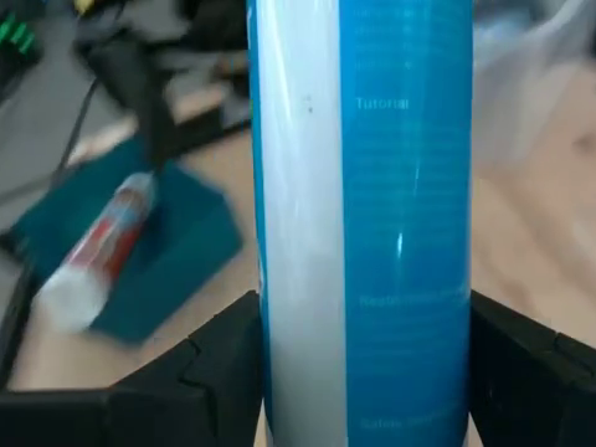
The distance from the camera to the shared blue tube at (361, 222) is 71 millimeters.
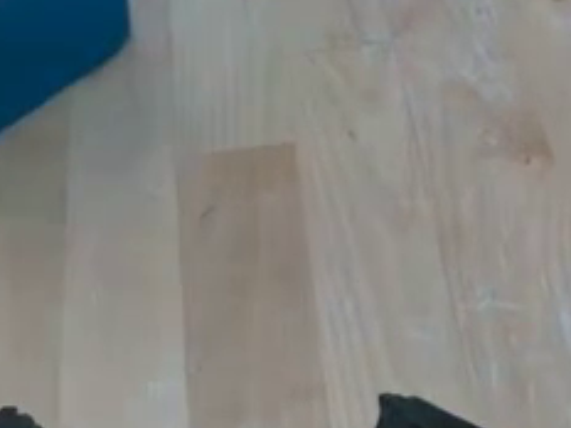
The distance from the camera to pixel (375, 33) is 359 millimeters.
